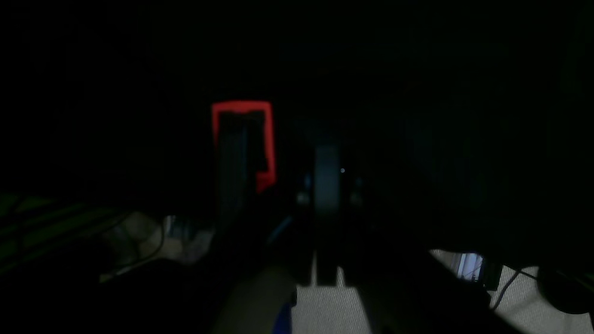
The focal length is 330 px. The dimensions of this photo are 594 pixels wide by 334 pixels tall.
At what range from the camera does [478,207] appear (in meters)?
0.156

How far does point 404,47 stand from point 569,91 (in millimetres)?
80

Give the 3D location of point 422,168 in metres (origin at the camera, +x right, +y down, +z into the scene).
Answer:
(0.063, 0.001, 0.159)

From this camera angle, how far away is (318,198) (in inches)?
3.85

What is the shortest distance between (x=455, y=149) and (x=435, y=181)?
18mm

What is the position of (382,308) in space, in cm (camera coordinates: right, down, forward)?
(2.1, 3.4, 7.5)

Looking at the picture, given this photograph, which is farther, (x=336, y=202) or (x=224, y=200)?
(x=224, y=200)

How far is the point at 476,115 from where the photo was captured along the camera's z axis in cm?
15.2

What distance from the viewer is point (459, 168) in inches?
6.14

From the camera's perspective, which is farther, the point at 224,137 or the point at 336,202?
the point at 224,137

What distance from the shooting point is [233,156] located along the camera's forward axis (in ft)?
0.441

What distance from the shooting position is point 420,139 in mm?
157

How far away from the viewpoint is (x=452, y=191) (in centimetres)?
15.8

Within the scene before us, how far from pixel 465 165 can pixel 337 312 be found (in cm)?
84.0

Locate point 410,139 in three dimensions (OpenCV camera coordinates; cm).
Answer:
(5.6, -1.4, 15.8)

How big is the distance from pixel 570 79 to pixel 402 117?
0.260ft

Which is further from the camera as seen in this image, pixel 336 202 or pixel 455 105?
pixel 455 105

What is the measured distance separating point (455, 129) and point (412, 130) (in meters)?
0.021

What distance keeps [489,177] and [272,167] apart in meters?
0.108

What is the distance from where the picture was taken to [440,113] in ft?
0.506

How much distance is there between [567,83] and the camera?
0.471ft
